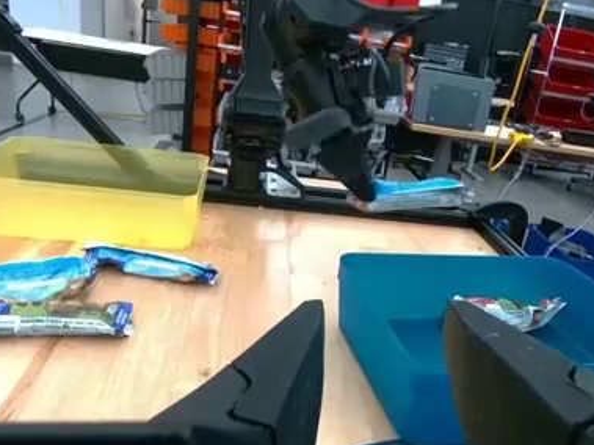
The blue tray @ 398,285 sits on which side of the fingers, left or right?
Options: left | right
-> right
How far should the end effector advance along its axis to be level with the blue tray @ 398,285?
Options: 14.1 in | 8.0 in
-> 14.1 in
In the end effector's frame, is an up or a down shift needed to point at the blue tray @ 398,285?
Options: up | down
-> down
